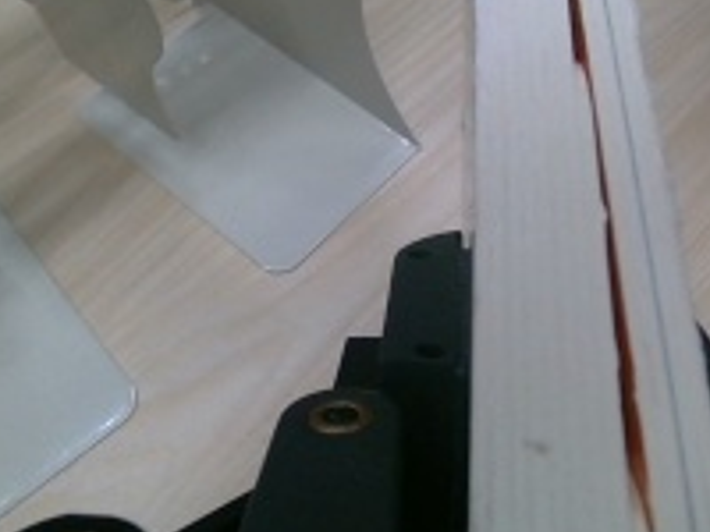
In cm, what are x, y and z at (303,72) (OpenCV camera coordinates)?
(-2.2, -8.9, 36.1)

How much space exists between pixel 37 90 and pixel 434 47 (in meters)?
0.184

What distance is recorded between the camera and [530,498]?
2.45 inches

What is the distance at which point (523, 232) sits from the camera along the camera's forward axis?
0.079m

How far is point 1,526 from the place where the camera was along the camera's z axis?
0.915 feet

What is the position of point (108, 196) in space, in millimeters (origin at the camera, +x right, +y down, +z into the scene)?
(-102, -29, 341)

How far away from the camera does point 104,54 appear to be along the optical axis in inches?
12.24

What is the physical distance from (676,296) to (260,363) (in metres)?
0.234

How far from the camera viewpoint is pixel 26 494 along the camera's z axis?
28.2 cm

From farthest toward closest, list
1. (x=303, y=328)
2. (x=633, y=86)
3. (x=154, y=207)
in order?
(x=154, y=207) > (x=303, y=328) > (x=633, y=86)

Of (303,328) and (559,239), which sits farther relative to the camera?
(303,328)

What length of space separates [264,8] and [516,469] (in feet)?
1.055

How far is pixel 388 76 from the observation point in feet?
1.171

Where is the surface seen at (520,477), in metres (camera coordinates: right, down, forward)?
(0.014, 0.018, 0.063)

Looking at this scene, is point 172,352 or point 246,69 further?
point 246,69

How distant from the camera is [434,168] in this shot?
32.9 cm

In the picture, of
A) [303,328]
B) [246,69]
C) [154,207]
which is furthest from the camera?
[246,69]

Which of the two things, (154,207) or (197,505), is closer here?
(197,505)

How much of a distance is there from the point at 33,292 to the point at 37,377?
3.7cm

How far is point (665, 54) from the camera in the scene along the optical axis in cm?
34.6

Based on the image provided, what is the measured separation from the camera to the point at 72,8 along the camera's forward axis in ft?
0.981

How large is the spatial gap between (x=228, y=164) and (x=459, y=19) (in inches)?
5.20

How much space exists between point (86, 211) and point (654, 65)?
0.260 metres
